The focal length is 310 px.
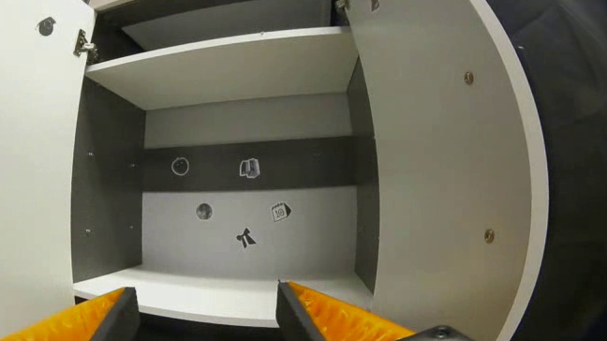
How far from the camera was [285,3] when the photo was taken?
53.0cm

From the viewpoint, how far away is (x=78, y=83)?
14.87 inches

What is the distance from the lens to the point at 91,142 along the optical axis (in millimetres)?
443

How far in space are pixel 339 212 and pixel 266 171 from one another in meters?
0.191

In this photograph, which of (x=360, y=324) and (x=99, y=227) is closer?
(x=360, y=324)

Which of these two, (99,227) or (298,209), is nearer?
(99,227)

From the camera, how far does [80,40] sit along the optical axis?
36.7 centimetres

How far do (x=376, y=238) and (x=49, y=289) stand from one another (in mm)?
524

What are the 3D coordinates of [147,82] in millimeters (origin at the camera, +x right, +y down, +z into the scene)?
(-300, -200, 507)

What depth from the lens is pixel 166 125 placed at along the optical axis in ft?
2.220

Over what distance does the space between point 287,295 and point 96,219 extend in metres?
0.491

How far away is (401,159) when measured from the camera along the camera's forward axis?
1.004 ft

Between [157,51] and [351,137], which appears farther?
[351,137]

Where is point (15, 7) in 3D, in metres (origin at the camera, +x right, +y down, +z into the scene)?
(-0.370, -0.266, 0.203)

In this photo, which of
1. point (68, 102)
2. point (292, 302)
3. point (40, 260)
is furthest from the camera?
point (68, 102)

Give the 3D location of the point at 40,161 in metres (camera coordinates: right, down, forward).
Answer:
(-0.363, -0.009, 0.299)

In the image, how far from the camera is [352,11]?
0.376 meters

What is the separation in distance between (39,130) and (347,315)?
17.59 inches

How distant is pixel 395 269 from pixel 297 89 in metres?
0.468

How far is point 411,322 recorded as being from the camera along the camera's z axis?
0.237m

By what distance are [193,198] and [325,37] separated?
48.8 centimetres

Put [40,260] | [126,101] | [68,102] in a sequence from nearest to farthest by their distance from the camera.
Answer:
1. [40,260]
2. [68,102]
3. [126,101]

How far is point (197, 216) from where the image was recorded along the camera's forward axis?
2.144 feet
